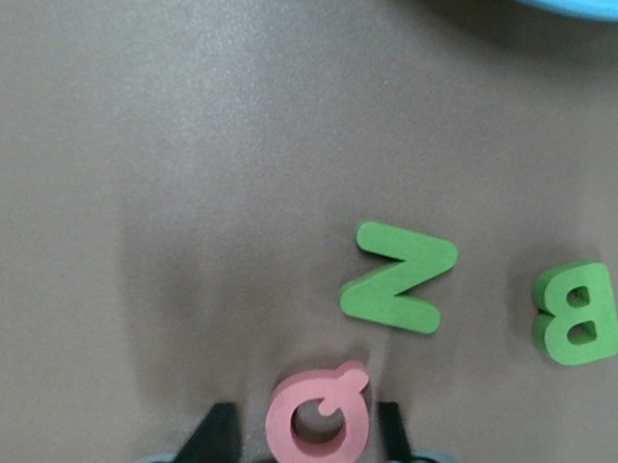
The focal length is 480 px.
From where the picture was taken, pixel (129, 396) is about 6.1 inches away.
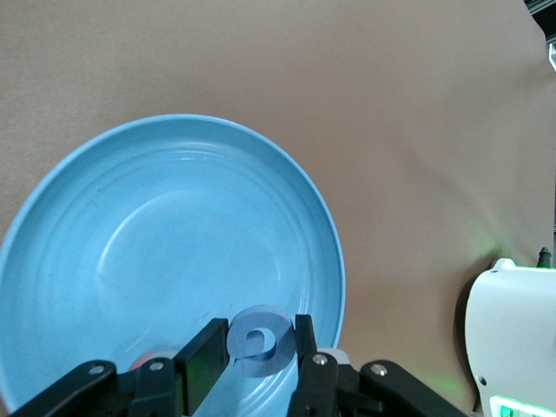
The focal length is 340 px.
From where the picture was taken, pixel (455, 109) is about 17.0 inches away.
